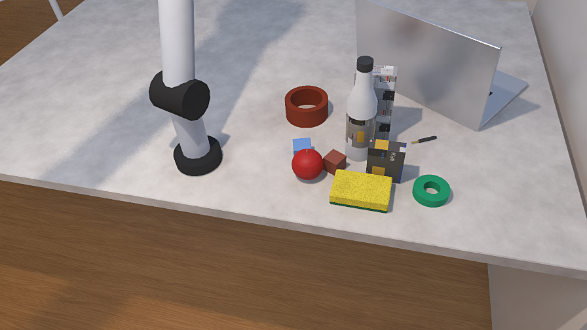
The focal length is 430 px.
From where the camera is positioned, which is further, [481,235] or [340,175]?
[340,175]

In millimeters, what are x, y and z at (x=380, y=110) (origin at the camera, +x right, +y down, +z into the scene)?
(184, -115, 896)

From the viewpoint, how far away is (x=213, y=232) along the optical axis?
5.563 ft

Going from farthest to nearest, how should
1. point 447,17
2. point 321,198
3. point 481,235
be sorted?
point 447,17 > point 321,198 > point 481,235

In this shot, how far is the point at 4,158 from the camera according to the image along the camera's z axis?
0.985 m

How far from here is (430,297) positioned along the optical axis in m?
1.452

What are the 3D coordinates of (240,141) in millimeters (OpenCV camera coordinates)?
(-123, -55, 981)

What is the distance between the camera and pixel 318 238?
1645 millimetres

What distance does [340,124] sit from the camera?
1.003 meters

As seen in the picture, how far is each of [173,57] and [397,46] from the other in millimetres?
508

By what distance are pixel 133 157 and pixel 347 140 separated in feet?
1.582

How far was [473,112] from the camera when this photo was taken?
0.926m

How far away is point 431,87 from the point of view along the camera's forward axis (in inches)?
38.30

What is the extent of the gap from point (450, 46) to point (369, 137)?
0.245 metres

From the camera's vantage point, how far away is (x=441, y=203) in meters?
0.812

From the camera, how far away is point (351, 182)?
83.6cm

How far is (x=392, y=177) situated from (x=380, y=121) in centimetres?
13.6

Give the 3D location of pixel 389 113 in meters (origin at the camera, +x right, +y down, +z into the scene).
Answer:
(0.202, -0.108, 0.897)

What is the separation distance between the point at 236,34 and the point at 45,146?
637 millimetres

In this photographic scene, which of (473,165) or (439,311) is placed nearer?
(473,165)

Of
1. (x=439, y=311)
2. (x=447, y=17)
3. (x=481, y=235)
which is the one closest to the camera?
(x=481, y=235)

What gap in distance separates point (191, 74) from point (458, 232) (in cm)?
56.5
